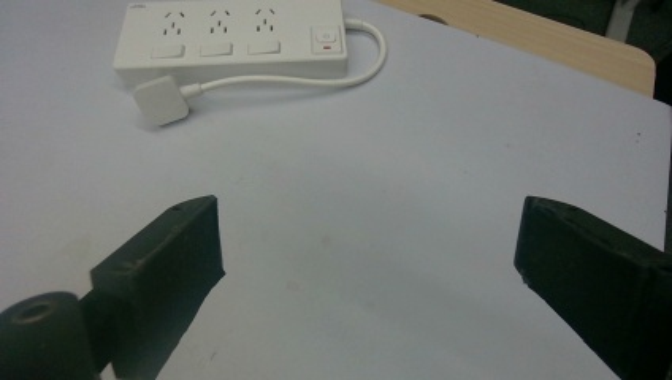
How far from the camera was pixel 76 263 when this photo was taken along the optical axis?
0.258m

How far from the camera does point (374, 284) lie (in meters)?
0.255

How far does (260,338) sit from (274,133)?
16.8 cm

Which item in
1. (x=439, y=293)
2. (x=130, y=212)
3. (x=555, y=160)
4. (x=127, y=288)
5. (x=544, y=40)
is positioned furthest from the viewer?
(x=544, y=40)

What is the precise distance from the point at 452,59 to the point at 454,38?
29mm

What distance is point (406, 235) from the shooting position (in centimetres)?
27.1

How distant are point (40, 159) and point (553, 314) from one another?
431 mm

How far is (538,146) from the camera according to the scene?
304 millimetres

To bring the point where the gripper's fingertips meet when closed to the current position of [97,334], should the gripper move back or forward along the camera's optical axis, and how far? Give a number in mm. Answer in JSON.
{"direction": "back", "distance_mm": 51}

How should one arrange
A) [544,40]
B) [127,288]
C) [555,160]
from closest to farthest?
[127,288] < [555,160] < [544,40]

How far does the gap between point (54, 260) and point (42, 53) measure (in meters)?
0.224

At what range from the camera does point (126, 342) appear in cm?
6.3

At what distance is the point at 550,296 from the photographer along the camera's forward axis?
84mm

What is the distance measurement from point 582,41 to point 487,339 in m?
0.352

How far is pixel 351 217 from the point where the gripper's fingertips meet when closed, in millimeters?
164

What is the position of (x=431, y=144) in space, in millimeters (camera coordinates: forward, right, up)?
(304, 85, 39)

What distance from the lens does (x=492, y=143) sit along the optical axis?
0.305 metres

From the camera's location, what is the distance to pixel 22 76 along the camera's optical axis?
0.330 metres

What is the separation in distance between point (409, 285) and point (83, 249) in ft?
0.819

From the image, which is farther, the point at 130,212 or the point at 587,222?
the point at 130,212

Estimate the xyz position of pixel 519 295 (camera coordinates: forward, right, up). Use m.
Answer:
(0.253, 0.136, -0.078)

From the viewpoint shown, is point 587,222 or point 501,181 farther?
point 501,181

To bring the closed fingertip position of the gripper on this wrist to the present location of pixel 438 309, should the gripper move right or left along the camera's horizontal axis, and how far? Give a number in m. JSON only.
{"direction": "right", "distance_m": 0.065}

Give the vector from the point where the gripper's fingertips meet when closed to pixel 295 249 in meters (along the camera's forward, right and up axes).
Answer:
(0.152, -0.039, -0.039)

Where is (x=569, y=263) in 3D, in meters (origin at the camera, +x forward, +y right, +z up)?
(0.078, 0.053, -0.017)

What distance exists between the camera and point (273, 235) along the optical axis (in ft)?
0.883

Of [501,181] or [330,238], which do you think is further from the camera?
[501,181]
